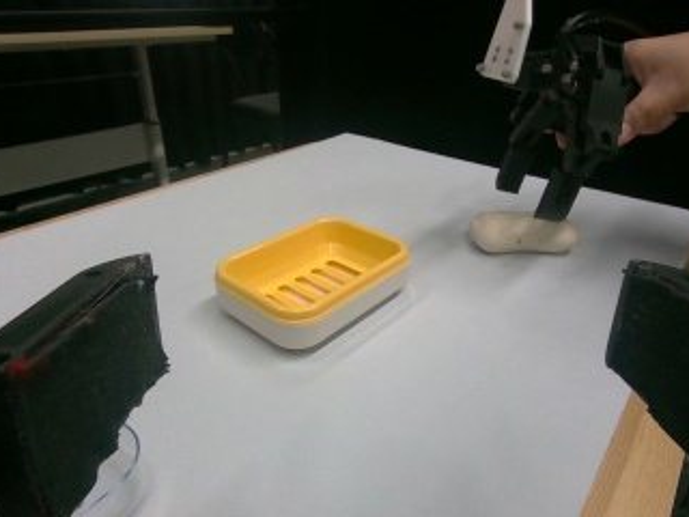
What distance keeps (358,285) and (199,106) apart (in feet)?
8.140

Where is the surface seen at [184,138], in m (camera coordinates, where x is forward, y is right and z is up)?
(2.512, -0.871, 0.649)

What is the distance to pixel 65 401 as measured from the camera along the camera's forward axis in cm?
6.4

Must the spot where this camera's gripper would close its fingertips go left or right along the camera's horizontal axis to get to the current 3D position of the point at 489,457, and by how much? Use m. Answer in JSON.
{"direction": "right", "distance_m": 0.064}

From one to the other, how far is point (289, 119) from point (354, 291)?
43.00 inches

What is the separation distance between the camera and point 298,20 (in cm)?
117.3

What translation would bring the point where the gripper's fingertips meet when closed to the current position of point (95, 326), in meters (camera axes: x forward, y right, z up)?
(-0.042, -0.047, -0.004)

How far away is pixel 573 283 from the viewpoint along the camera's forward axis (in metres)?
0.386

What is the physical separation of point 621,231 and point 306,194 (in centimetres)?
33.9

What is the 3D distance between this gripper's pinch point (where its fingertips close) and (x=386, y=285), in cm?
22.4

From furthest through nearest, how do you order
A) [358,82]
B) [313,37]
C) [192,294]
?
[313,37]
[358,82]
[192,294]

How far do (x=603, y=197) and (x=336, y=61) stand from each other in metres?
0.733

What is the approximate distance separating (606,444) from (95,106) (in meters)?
2.423

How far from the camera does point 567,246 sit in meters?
0.423

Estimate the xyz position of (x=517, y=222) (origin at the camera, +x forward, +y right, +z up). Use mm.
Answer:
(414, 153, 32)

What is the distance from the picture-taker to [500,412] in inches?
10.27

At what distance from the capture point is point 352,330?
1.060ft

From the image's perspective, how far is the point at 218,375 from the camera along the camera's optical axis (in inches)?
11.11

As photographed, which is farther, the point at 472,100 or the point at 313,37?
the point at 313,37

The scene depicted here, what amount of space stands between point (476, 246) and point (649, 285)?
367mm

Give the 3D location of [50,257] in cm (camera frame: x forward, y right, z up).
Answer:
(40.7, -26.1, 0.1)

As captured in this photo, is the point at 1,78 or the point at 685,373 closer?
the point at 685,373

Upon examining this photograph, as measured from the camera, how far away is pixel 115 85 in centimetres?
216.1

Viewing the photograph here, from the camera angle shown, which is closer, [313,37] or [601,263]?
[601,263]

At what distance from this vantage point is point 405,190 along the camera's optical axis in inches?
22.36

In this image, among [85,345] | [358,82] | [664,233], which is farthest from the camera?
[358,82]

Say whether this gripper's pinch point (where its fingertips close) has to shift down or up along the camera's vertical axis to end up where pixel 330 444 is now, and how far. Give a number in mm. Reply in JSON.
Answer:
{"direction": "down", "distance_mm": 89}
